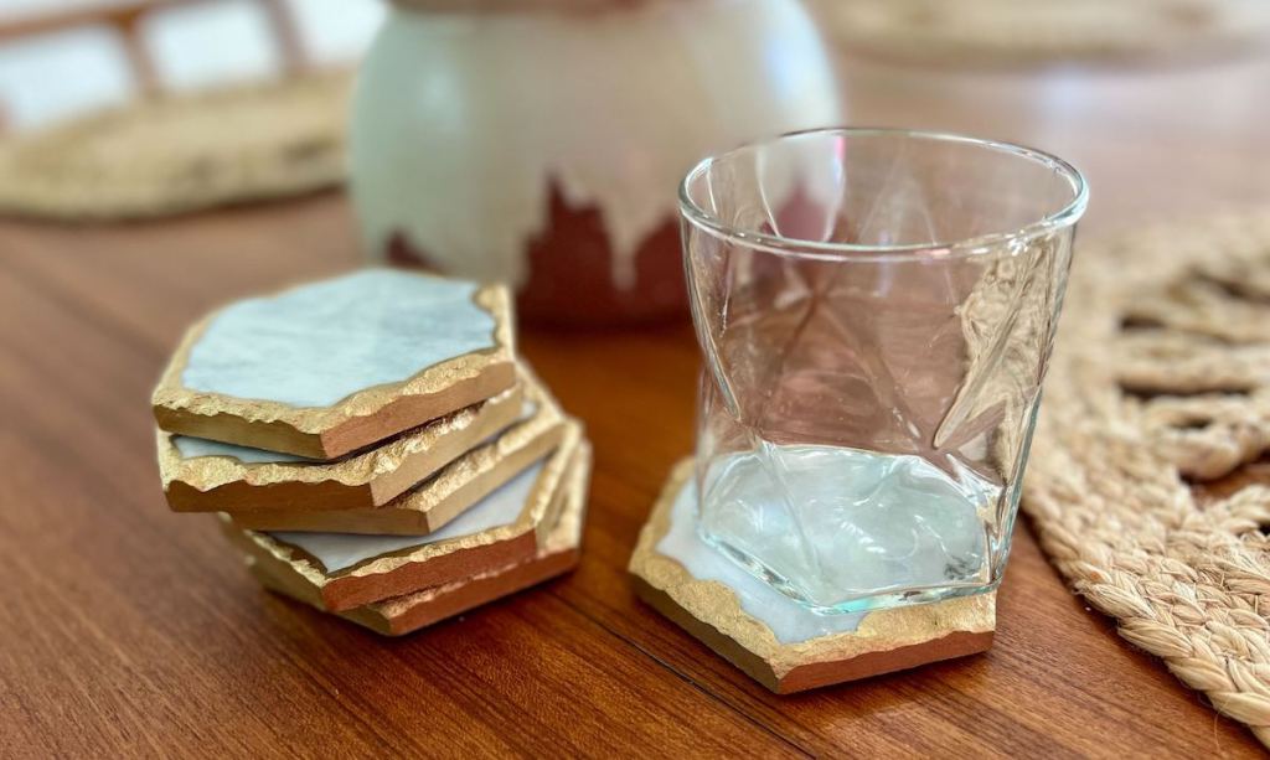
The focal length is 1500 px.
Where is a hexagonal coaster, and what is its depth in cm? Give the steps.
Pixel: (780, 619)
Edge pixels: (630, 561), (984, 650)
Apparent size = √((984 - 630)² + (650 - 561)²) = 365 px
Real size ≈ 8.2 cm
Distance = focal length · real size / apparent size = 1500 · 8.2 / 365 = 33.7 cm
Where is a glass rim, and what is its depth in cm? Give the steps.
Pixel: (889, 249)
Edge pixels: (680, 211), (1088, 196)
Apparent size = √((1088 - 680)² + (211 - 196)²) = 408 px
Real size ≈ 8.6 cm
Distance = focal length · real size / apparent size = 1500 · 8.6 / 408 = 31.6 cm
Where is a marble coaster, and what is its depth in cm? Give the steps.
Pixel: (340, 476)
Edge pixels: (165, 495), (535, 412)
Apparent size = √((535 - 165)² + (495 - 412)²) = 379 px
Real size ≈ 8.7 cm
Distance = focal length · real size / apparent size = 1500 · 8.7 / 379 = 34.4 cm
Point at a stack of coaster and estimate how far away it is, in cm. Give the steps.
Pixel: (375, 448)
Edge pixels: (165, 376), (581, 517)
Apparent size = √((581 - 165)² + (517 - 376)²) = 439 px
Real size ≈ 10.4 cm
Distance = focal length · real size / apparent size = 1500 · 10.4 / 439 = 35.5 cm
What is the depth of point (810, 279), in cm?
43.8
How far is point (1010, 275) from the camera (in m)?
0.33
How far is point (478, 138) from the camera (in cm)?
47.0
